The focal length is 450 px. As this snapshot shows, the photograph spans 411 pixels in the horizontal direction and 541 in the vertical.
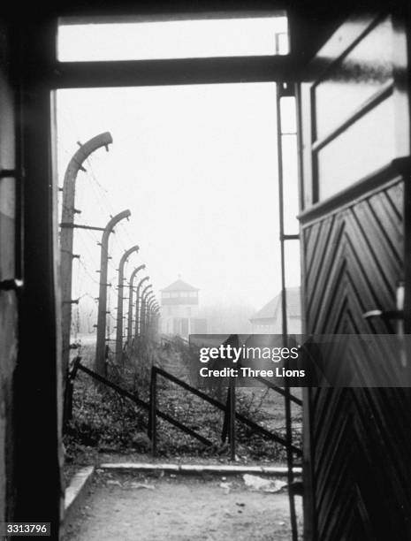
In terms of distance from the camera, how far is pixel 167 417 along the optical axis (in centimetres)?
718

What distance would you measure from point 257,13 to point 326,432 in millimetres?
3406

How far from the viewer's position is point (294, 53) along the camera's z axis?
3746mm

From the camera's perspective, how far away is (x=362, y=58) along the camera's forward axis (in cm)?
268

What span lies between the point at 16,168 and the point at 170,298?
7668cm

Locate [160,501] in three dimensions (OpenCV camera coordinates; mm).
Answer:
(-547, 2804, 5520)

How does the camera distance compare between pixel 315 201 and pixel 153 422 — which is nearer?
pixel 315 201

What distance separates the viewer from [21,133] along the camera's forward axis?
360 cm

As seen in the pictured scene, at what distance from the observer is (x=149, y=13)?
3844mm

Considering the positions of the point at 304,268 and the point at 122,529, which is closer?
the point at 304,268

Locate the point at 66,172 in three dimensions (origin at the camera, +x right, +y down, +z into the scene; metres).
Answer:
(-2.43, -1.71, 7.98)

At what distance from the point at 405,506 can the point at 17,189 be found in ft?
10.7

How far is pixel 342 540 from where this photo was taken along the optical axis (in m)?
2.98

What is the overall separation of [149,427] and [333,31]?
20.8 ft

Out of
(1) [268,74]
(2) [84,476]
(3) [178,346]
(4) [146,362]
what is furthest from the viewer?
(3) [178,346]

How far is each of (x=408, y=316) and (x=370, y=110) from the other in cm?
122

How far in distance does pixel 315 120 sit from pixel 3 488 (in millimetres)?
3633

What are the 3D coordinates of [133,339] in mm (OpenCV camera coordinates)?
(-3344, 3241, 21250)

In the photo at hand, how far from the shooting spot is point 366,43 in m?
2.62

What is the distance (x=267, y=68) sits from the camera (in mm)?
3758

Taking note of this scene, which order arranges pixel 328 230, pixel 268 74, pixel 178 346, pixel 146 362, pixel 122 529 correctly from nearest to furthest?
pixel 328 230 → pixel 268 74 → pixel 122 529 → pixel 146 362 → pixel 178 346

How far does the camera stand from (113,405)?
31.3ft

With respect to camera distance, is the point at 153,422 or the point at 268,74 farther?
the point at 153,422
